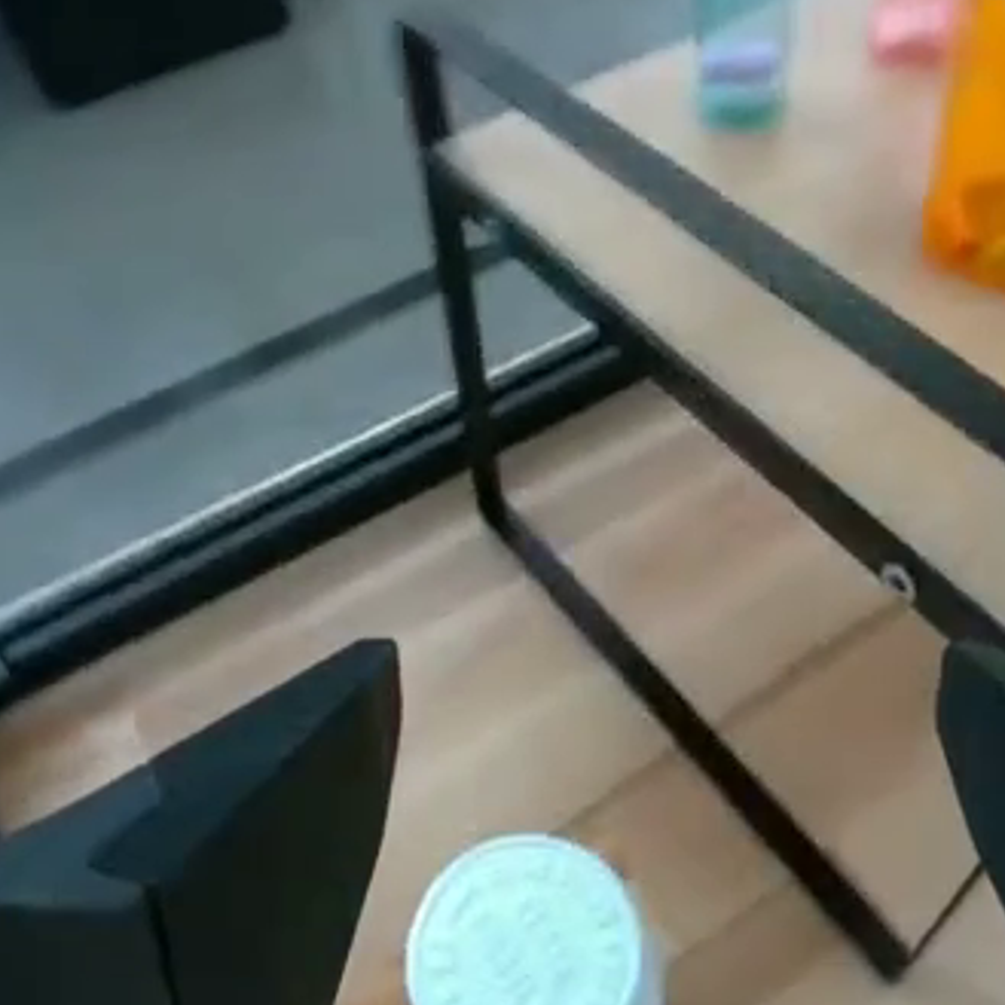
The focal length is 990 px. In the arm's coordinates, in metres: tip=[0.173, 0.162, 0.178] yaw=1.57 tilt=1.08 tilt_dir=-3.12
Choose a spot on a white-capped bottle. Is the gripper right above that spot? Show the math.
White-capped bottle: pixel (526, 945)
Going straight down, the gripper lands at: (659, 937)
Offset right in the image ~ -0.023 m
Offset up in the image ~ -0.001 m
Image right, in the arm's axes = (cos(yaw), sin(yaw)) = (cos(1.57), sin(1.57)) = (0.001, 1.000)
Image up, in the arm's axes = (-sin(yaw), cos(yaw)) = (-1.000, 0.001)
Move = offset right * image right + offset up * image up = -0.023 * (0.001, 1.000) + (-0.001) * (-1.000, 0.001) = (0.001, -0.023) m
New position = tip + move = (0.173, 0.162) + (0.001, -0.023) = (0.174, 0.139) m
Length of the move = sqrt(0.001**2 + (-0.023)**2) = 0.023 m
Lined up (within 0.02 m)? 0.023 >= 0.02, so no
